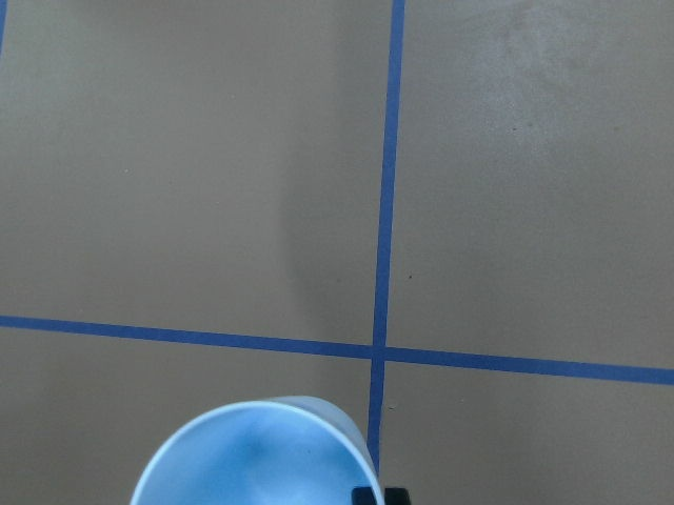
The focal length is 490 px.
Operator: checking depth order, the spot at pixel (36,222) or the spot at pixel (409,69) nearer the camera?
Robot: the spot at pixel (409,69)
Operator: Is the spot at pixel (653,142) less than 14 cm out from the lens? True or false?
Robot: false
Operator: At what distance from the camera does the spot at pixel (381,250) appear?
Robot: 36.6 cm
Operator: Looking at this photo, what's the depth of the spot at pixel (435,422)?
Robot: 34.5 cm
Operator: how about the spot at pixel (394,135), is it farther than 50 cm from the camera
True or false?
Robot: false
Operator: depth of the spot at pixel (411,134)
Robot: 36.9 cm
